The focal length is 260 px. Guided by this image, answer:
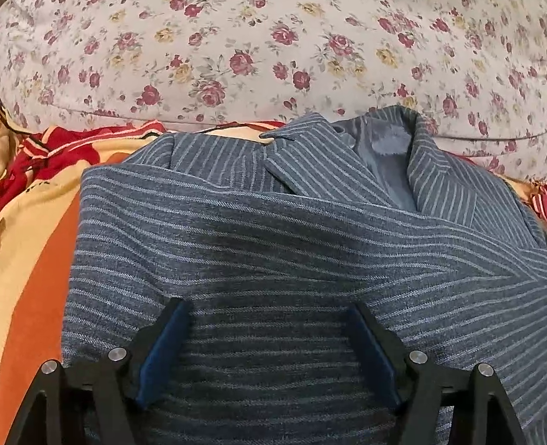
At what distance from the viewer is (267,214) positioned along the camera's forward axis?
0.13 metres

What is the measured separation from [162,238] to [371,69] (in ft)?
0.91

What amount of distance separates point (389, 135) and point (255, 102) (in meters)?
0.14

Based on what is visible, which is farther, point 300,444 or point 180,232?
point 180,232

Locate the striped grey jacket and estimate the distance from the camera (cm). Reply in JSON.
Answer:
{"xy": [270, 240], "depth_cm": 12.9}

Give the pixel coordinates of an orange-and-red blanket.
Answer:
(19, 227)

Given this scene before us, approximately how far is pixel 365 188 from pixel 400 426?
0.484 feet

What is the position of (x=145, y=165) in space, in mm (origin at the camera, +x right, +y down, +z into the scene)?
(-80, -37, 146)

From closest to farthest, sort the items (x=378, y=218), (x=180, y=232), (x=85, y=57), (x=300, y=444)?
1. (x=300, y=444)
2. (x=180, y=232)
3. (x=378, y=218)
4. (x=85, y=57)

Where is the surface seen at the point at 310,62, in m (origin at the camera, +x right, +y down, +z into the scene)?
(0.041, -0.176, 0.243)

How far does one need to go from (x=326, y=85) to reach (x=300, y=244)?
209 millimetres

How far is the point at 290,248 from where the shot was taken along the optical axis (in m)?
0.13

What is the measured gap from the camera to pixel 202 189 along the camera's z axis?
0.14m

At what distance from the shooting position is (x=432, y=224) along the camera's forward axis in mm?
141

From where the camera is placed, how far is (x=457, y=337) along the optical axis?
0.10 metres

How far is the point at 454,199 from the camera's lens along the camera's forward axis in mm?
189

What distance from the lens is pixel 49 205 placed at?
164mm

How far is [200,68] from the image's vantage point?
24.4 centimetres

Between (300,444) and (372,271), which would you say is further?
(372,271)

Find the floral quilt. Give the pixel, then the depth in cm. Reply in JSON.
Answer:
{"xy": [270, 43], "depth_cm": 23.6}
